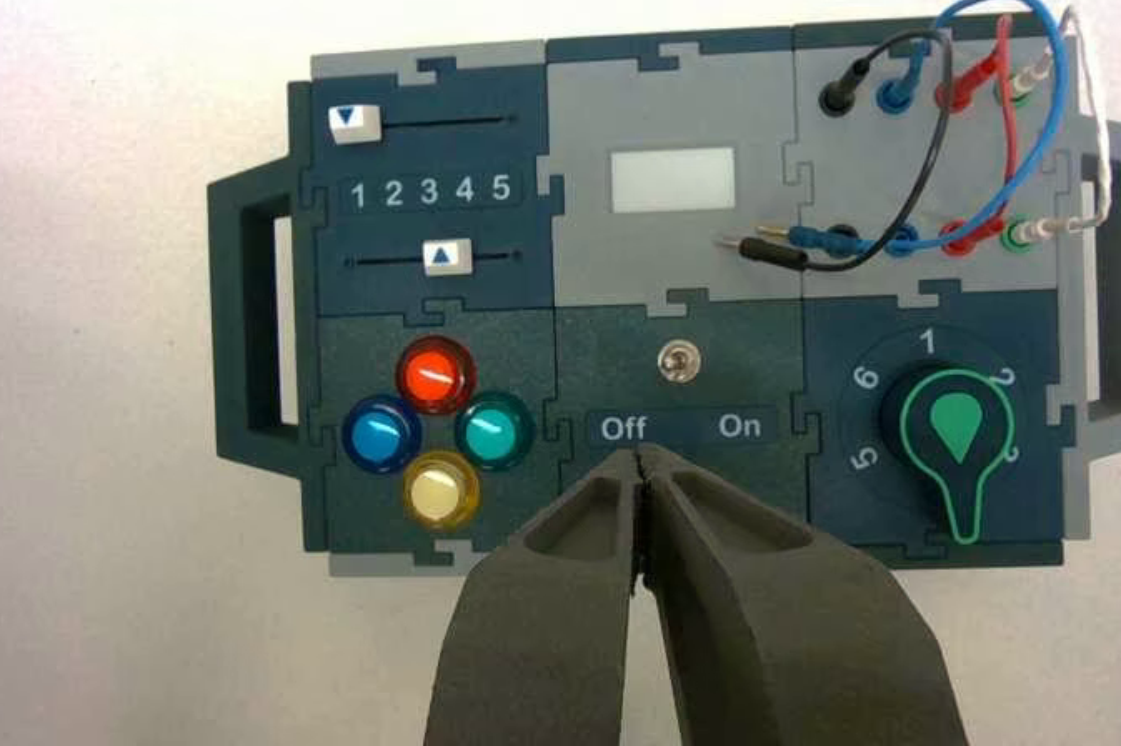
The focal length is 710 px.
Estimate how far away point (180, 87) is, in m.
0.390
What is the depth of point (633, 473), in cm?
12.1
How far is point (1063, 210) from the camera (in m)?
0.271
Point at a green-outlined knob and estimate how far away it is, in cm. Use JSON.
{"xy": [948, 412], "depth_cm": 25.8}
